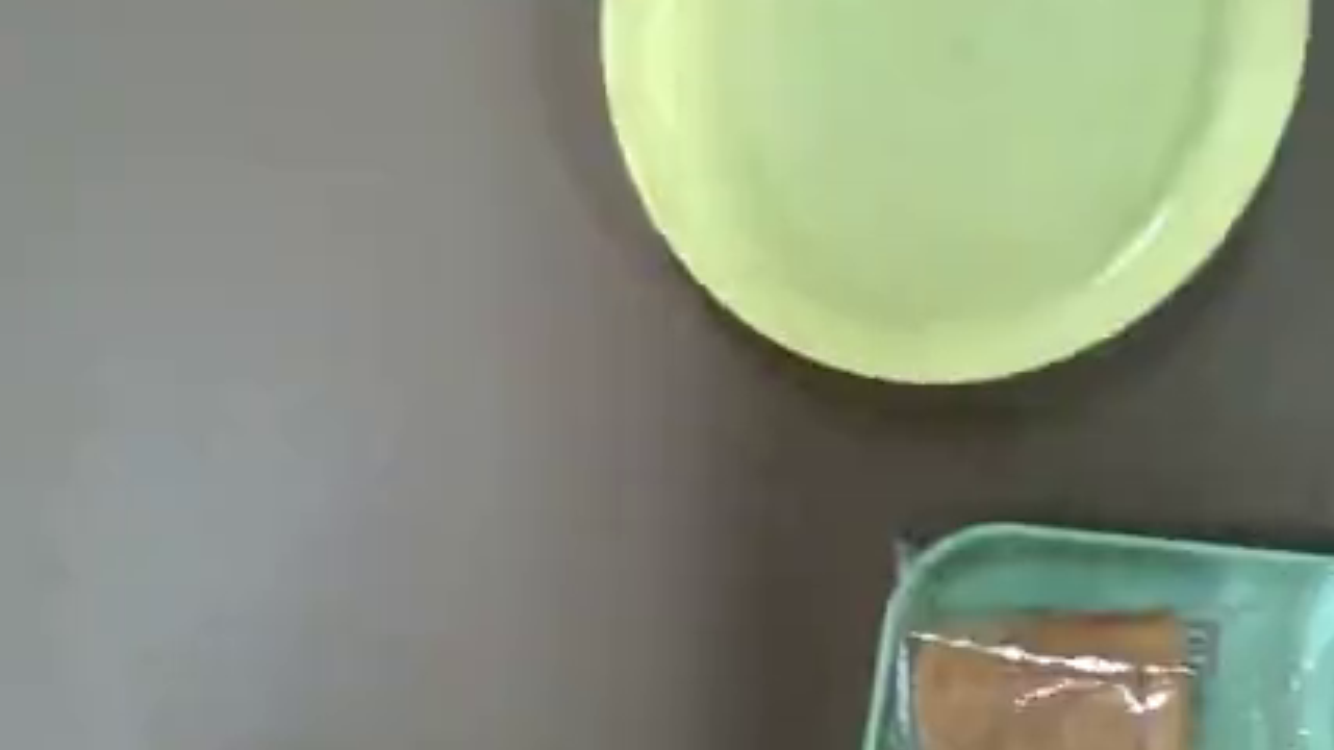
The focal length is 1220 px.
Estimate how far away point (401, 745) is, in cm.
39.0
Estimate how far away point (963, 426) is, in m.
0.362
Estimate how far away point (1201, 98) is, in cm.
33.0
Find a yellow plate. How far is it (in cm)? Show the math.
Pixel: (957, 70)
Endpoints: (607, 85), (1298, 85)
Size in the image = 1298 - 607 = 691 px
Real size ≈ 18.4 cm
Distance from the camera = focal length × real size / size in the image = 1220 × 18.4 / 691 = 32.5 cm
